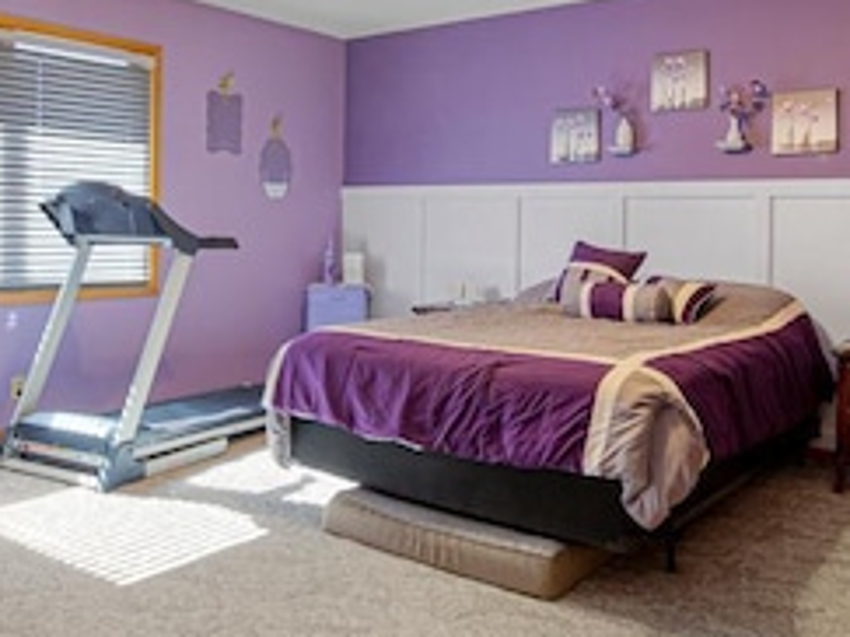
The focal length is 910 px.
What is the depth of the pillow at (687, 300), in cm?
432.0
